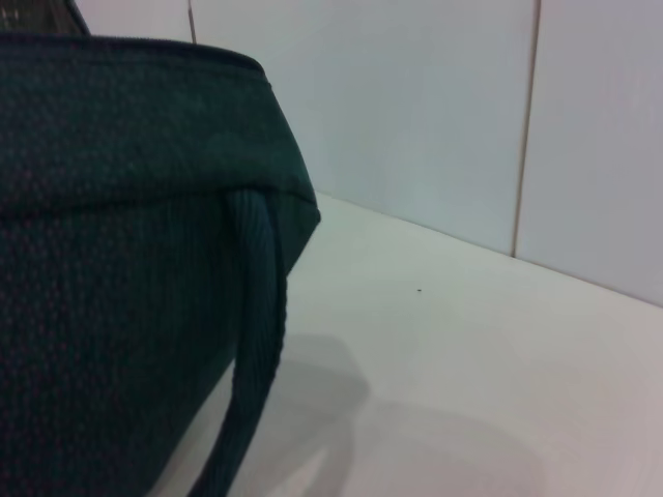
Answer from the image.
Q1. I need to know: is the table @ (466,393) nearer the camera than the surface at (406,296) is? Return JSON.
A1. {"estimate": true}

